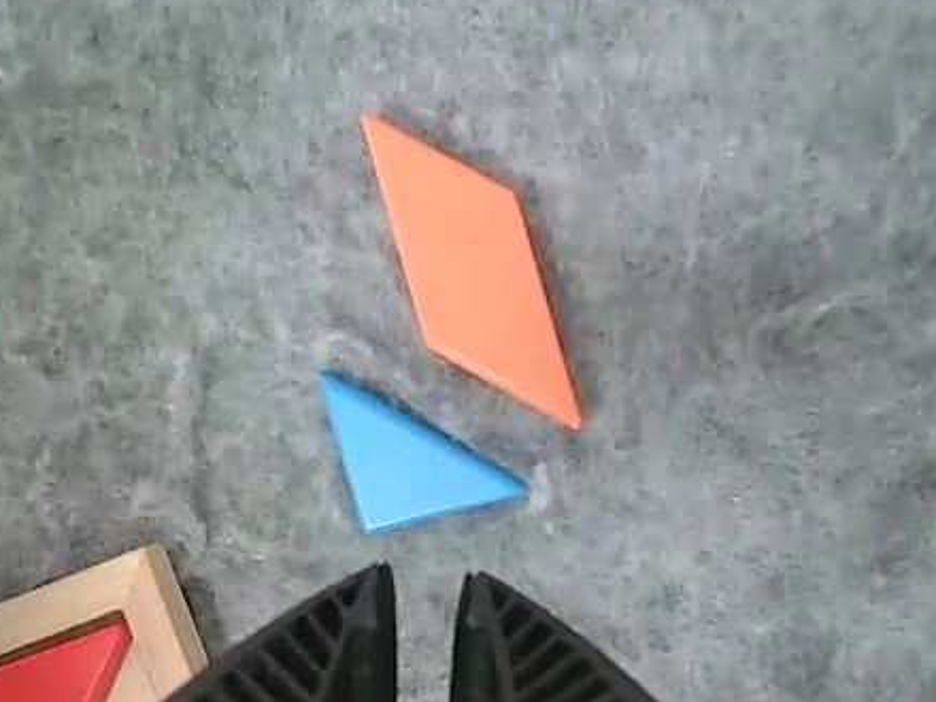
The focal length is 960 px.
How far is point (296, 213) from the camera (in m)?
0.201
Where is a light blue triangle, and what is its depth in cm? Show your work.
Pixel: (405, 458)
Endpoints: (368, 531), (427, 425)
Span in the image = √((427 − 368)² + (531 − 425)²) = 121 px
Physical span ≈ 2.4 cm
Depth = focal length × physical span / span in the image = 960 × 2.4 / 121 = 19.0 cm
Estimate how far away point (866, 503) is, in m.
0.187
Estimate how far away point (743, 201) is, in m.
0.188
